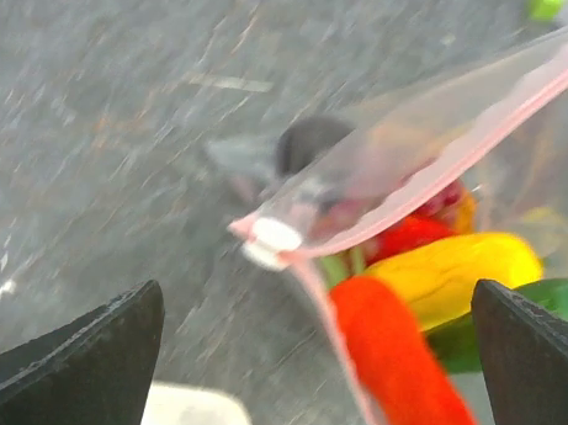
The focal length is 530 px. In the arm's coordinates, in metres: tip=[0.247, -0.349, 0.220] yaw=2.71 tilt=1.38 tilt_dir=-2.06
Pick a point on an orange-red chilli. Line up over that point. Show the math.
Orange-red chilli: pixel (403, 381)
Spot straight below the gripper: (232, 411)
Offset right in the picture ≈ 0.051 m
Offset up in the picture ≈ -0.008 m, after correcting for the viewing angle (in raw pixels, the point is above the landing spot)
Picture right, in the arm's axes = (cos(yaw), sin(yaw)) = (cos(2.71), sin(2.71)) = (-0.908, 0.418)
Picture up, in the arm's axes = (-sin(yaw), cos(yaw)) = (-0.418, -0.908)
Move = offset right × picture right + offset up × picture up = 0.051 × (-0.908, 0.418) + (-0.008) × (-0.418, -0.908) = (-0.043, 0.029) m
Target = tip + move = (0.247, -0.349) + (-0.043, 0.029) = (0.204, -0.320) m
Length of the move = √((-0.043)² + 0.029²) = 0.052 m
Already lined up (within 0.02 m)? 0.052 ≥ 0.02, so no
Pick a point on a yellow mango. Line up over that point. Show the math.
Yellow mango: pixel (461, 277)
Spot straight below the gripper: (232, 411)
Offset right in the picture ≈ 0.096 m
Offset up in the picture ≈ 0.050 m
Picture right, in the arm's axes = (cos(yaw), sin(yaw)) = (cos(2.71), sin(2.71)) = (-0.908, 0.418)
Picture up, in the arm's axes = (-sin(yaw), cos(yaw)) = (-0.418, -0.908)
Move = offset right × picture right + offset up × picture up = 0.096 × (-0.908, 0.418) + 0.050 × (-0.418, -0.908) = (-0.108, -0.005) m
Target = tip + move = (0.247, -0.349) + (-0.108, -0.005) = (0.139, -0.354) m
Length of the move = √((-0.108)² + (-0.005)²) = 0.108 m
Already lined up (within 0.02 m)? 0.108 ≥ 0.02, so no
